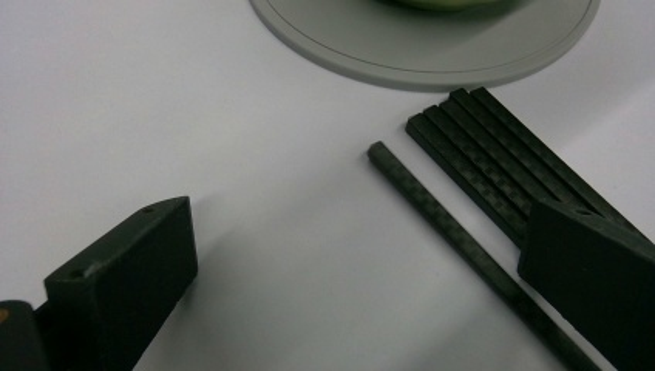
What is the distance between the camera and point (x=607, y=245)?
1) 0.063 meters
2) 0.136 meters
1) 0.063 meters
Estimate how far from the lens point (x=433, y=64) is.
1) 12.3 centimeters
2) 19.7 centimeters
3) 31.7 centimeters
1) 12.3 centimeters
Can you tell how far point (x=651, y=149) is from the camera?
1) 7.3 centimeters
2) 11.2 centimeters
2) 11.2 centimeters
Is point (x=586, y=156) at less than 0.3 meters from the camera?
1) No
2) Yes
2) Yes
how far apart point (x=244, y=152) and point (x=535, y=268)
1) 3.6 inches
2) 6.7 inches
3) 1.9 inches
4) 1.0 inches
1) 3.6 inches
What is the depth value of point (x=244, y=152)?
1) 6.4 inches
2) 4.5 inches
2) 4.5 inches
